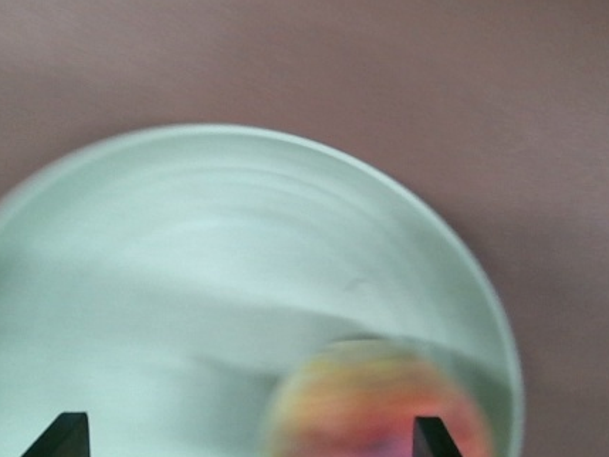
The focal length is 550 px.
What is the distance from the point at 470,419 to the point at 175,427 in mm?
121

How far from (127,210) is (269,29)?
3.49 inches

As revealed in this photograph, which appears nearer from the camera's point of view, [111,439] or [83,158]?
[83,158]

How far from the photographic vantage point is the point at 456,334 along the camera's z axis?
21.8 cm

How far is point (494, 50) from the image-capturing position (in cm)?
20.9

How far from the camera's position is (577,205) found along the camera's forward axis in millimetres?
219

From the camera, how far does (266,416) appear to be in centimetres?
23.1

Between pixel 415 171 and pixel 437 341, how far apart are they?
69 millimetres

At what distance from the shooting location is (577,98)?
21.2 cm

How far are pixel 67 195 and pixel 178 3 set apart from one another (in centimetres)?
8.4

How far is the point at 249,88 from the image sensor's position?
212 millimetres

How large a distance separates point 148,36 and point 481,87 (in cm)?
13.0

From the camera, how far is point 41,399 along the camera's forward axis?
226 millimetres

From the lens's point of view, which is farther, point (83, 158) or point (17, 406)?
point (17, 406)

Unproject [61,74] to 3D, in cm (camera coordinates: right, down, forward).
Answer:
(-9.5, -6.0, 21.2)

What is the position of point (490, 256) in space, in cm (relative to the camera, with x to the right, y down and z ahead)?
(7.5, 1.1, 22.2)

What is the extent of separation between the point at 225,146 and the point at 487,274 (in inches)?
4.57

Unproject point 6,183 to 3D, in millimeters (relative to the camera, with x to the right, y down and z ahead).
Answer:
(-121, -18, 219)

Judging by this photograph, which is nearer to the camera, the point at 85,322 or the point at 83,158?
the point at 83,158

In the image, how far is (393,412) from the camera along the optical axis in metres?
0.20

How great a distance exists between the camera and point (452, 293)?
0.699ft
